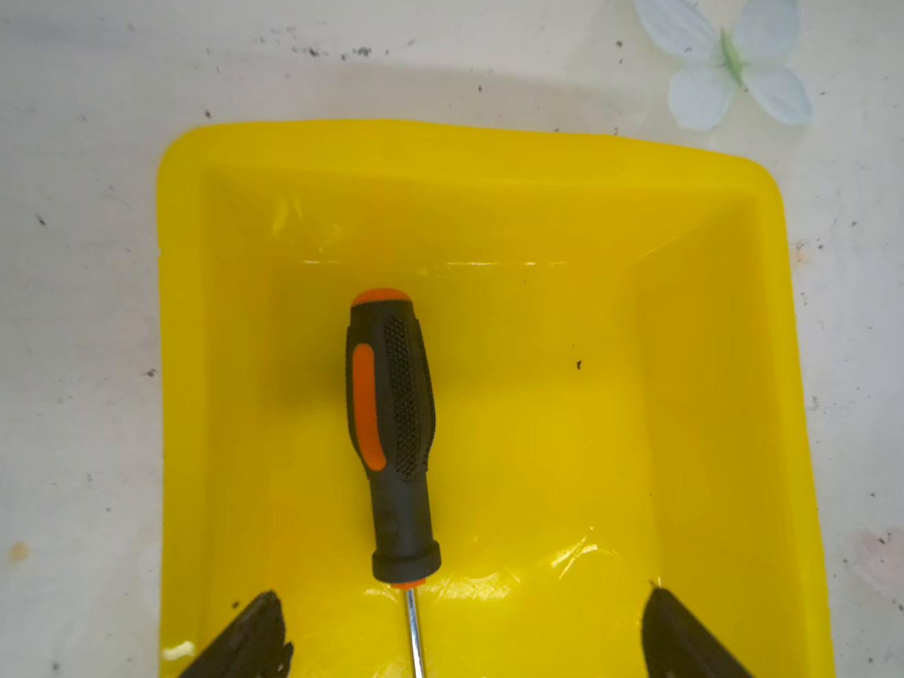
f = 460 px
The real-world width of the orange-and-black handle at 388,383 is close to 3 centimeters.
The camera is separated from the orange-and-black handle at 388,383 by 16 centimeters.
